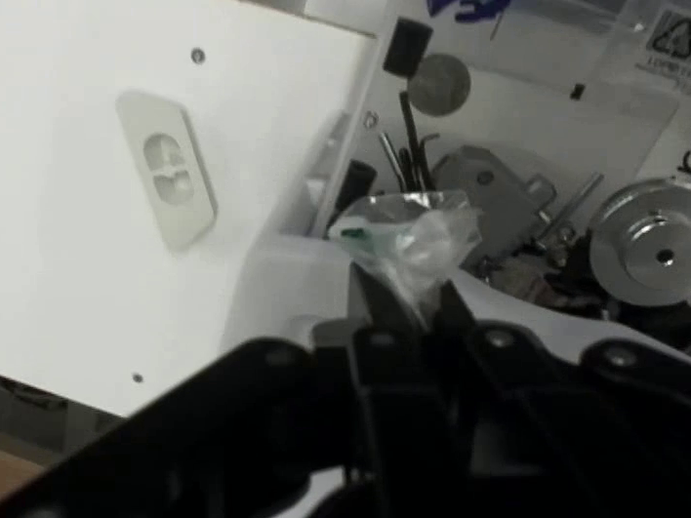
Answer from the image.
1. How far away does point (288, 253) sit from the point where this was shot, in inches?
about 8.6 in
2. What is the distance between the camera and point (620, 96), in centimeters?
about 23.9 cm
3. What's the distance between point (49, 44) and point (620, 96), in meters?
about 0.287 m
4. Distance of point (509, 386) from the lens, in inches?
about 4.5 in
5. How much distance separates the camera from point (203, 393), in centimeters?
about 10.7 cm
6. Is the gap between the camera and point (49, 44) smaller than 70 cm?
yes
